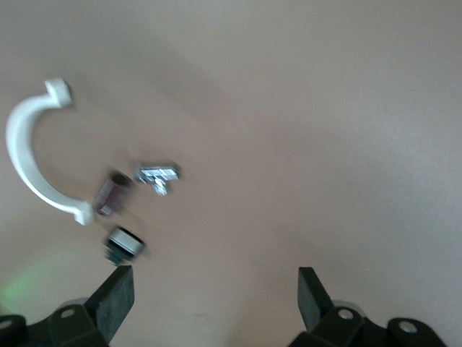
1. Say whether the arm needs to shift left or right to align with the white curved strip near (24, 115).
left
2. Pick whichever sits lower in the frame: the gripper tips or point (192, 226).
the gripper tips
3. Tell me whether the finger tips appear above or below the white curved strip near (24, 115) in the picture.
below
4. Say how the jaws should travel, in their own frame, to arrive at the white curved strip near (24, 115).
left 10.5 inches; up 4.9 inches; forward 8.4 inches
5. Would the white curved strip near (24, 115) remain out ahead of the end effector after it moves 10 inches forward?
nope
